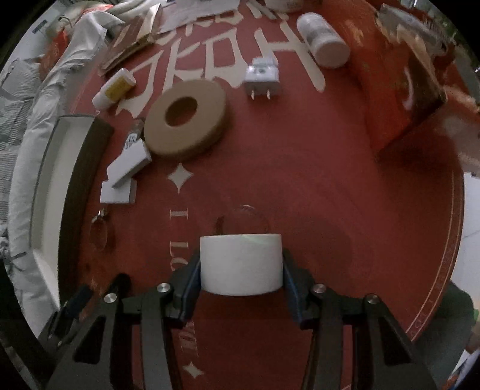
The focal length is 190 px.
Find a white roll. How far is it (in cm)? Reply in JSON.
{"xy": [237, 264], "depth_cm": 8.7}
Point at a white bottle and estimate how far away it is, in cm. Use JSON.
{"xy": [122, 82], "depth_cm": 16.1}
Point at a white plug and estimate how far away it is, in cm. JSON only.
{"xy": [260, 80], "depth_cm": 12.7}
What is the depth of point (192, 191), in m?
0.15
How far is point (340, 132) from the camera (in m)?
0.13
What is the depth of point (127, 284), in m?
0.15
